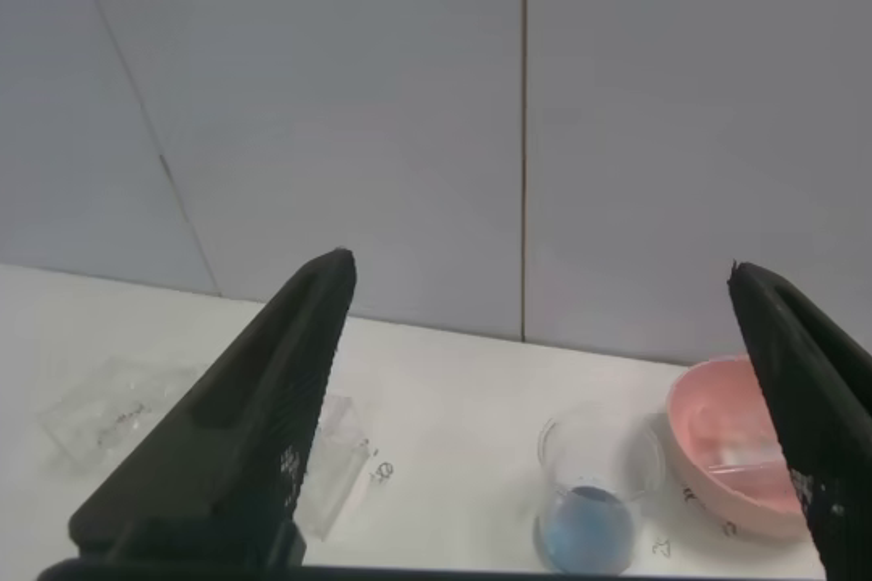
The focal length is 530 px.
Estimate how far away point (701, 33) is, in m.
0.370
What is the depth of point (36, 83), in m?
0.547
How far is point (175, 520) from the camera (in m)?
0.063
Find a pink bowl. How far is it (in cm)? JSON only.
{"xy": [716, 392], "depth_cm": 46.1}
